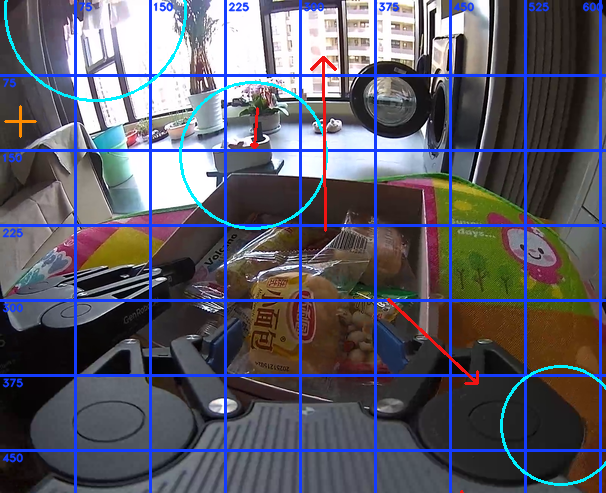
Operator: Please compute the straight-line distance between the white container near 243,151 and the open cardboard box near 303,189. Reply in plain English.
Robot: Approximately 91.1 centimetres.
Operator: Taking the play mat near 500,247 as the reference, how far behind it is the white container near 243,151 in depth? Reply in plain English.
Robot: Something like 80.7 centimetres.
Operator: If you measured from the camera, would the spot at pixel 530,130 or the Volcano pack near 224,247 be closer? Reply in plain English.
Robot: Going with the Volcano pack near 224,247.
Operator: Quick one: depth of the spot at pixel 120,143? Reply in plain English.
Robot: Maybe 167.3 centimetres.
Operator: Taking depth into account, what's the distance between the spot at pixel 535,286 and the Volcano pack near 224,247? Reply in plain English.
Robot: About 31.2 centimetres, straight-line.
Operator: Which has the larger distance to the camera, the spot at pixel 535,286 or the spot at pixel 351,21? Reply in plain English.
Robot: The spot at pixel 351,21 is further.
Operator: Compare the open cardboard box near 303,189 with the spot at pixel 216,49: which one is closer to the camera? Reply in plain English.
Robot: The open cardboard box near 303,189 is nearer the lens.
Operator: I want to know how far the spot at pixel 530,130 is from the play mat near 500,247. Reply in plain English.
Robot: Around 60.8 centimetres, point to point.
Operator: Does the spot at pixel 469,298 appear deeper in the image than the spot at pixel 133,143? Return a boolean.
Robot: false
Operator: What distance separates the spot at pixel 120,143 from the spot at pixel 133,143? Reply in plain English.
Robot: Best guess: 116.2 centimetres.
